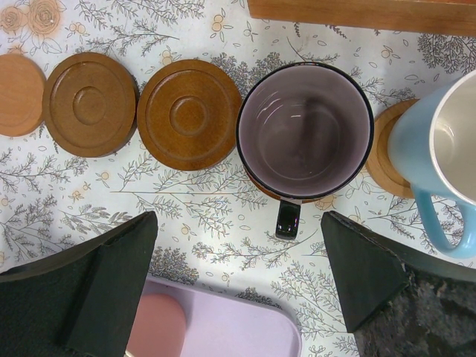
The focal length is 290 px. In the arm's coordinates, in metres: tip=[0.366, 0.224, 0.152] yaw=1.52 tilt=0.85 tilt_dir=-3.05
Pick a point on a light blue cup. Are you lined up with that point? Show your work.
Light blue cup: at (447, 118)
Spot straight below the gripper: (264, 195)
Gap right in the image ≈ 0.159 m
Gap up in the image ≈ 0.068 m
Image right, in the arm's axes = (cos(yaw), sin(yaw)) = (cos(1.52), sin(1.52)) = (0.051, 0.999)
Image up, in the arm's axes = (-sin(yaw), cos(yaw)) = (-0.999, 0.051)
Move = gap right × image right + gap up × image up = 0.159 × (0.051, 0.999) + 0.068 × (-0.999, 0.051) = (-0.060, 0.162) m
New position = tip + move = (0.366, 0.224) + (-0.060, 0.162) = (0.306, 0.386) m
Length of the move = √((-0.060)² + 0.162²) = 0.173 m
Lined up (within 0.02 m)? 0.173 ≥ 0.02, so no
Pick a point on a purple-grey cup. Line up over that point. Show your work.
Purple-grey cup: at (305, 126)
Spot straight below the gripper: (264, 195)
Gap right in the image ≈ 0.039 m
Gap up in the image ≈ 0.065 m
Image right, in the arm's axes = (cos(yaw), sin(yaw)) = (cos(1.52), sin(1.52)) = (0.051, 0.999)
Image up, in the arm's axes = (-sin(yaw), cos(yaw)) = (-0.999, 0.051)
Move = gap right × image right + gap up × image up = 0.039 × (0.051, 0.999) + 0.065 × (-0.999, 0.051) = (-0.063, 0.042) m
New position = tip + move = (0.366, 0.224) + (-0.063, 0.042) = (0.303, 0.266) m
Length of the move = √((-0.063)² + 0.042²) = 0.076 m
Lined up already (within 0.02 m)? 0.076 ≥ 0.02, so no
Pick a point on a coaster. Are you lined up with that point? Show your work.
Coaster: at (189, 105)
Spot straight below the gripper: (264, 195)
Gap right in the image ≈ -0.074 m
Gap up in the image ≈ 0.089 m
Image right, in the arm's axes = (cos(yaw), sin(yaw)) = (cos(1.52), sin(1.52)) = (0.051, 0.999)
Image up, in the arm's axes = (-sin(yaw), cos(yaw)) = (-0.999, 0.051)
Move = gap right × image right + gap up × image up = -0.074 × (0.051, 0.999) + 0.089 × (-0.999, 0.051) = (-0.093, -0.069) m
New position = tip + move = (0.366, 0.224) + (-0.093, -0.069) = (0.273, 0.155) m
Length of the move = √((-0.093)² + (-0.069)²) = 0.116 m
Lined up (within 0.02 m)? 0.116 ≥ 0.02, so no
